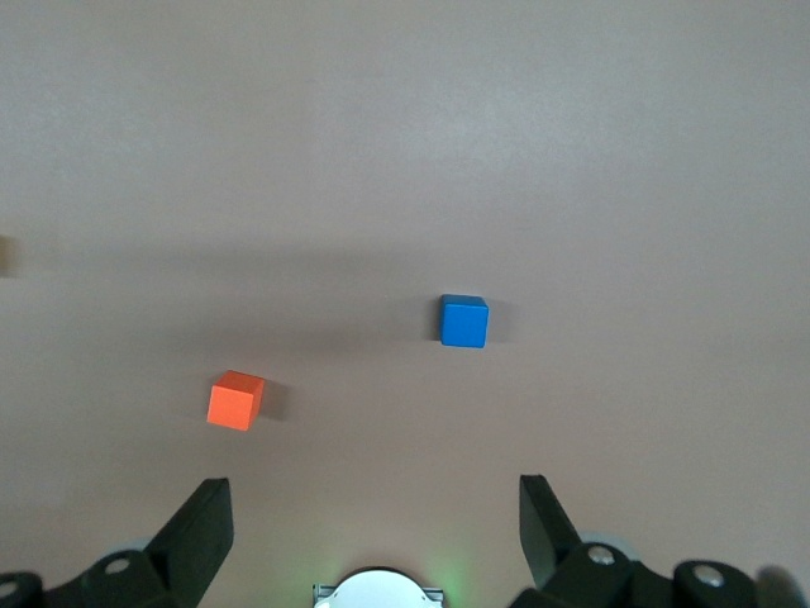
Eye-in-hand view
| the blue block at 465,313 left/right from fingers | 3.1 in to the right |
